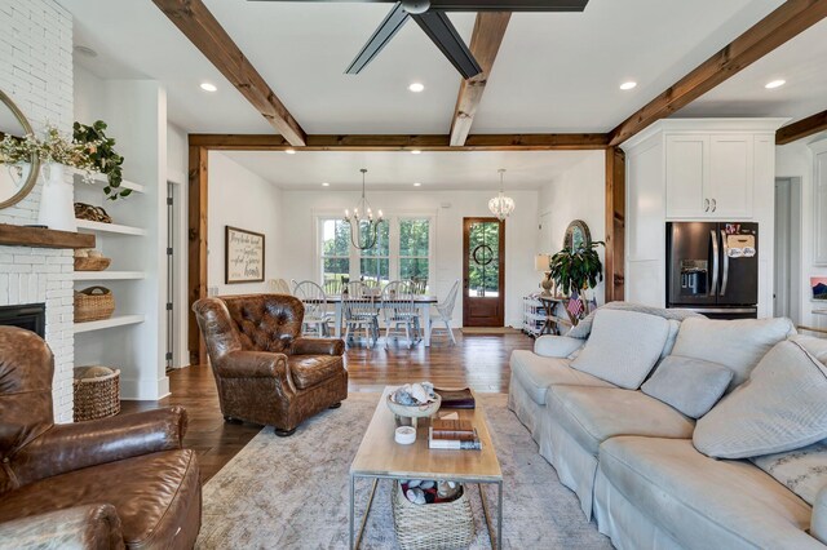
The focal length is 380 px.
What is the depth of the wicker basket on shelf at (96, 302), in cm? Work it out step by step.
Edges: (73, 304), (115, 304)
Actual size ≈ 31.9 cm
Apparent size = 115 - 73 = 42 px
Distance = focal length · actual size / apparent size = 380 · 31.9 / 42 = 288.6 cm
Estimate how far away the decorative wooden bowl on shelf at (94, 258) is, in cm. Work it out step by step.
Edges: (73, 260), (111, 260)
Actual size ≈ 28.5 cm
Apparent size = 111 - 73 = 38 px
Distance = focal length · actual size / apparent size = 380 · 28.5 / 38 = 285.0 cm
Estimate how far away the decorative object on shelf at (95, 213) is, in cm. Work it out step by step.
Edges: (74, 212), (111, 217)
Actual size ≈ 29.2 cm
Apparent size = √((111 - 74)² + (217 - 212)²) = 37 px
Distance = focal length · actual size / apparent size = 380 · 29.2 / 37 = 299.9 cm
